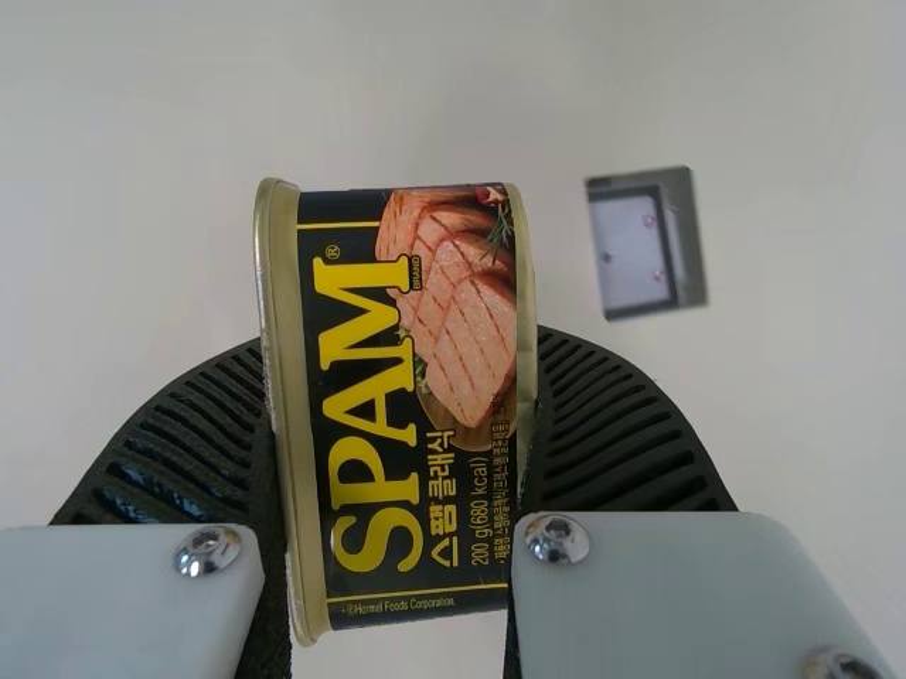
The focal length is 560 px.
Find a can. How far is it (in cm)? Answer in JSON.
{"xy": [409, 398], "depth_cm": 9.4}
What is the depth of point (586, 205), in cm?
23.4
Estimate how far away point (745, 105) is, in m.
0.249
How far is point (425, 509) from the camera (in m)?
0.097
